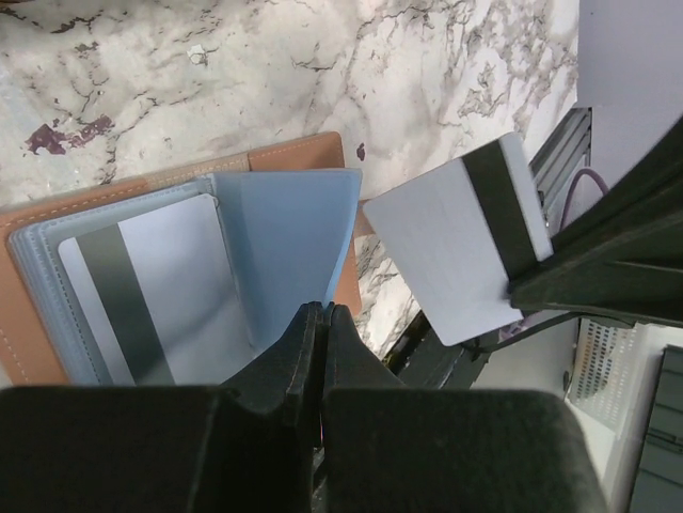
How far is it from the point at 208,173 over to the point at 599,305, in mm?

164 millimeters.

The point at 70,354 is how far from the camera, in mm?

135 millimeters.

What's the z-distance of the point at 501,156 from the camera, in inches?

5.2 inches.

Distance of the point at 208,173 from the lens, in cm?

16.5 centimeters.

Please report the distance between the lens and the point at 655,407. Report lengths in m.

2.126 meters.

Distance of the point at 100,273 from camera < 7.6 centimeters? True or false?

False.

